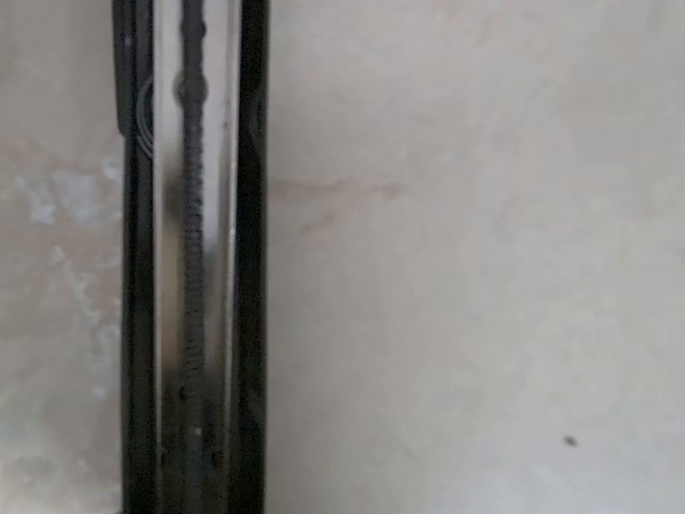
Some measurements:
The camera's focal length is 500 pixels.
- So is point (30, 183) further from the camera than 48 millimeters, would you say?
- yes
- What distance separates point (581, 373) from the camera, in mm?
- roughly 108 millimeters
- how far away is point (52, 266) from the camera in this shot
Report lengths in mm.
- roughly 101 millimeters
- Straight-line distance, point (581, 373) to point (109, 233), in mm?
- roughly 95 millimeters
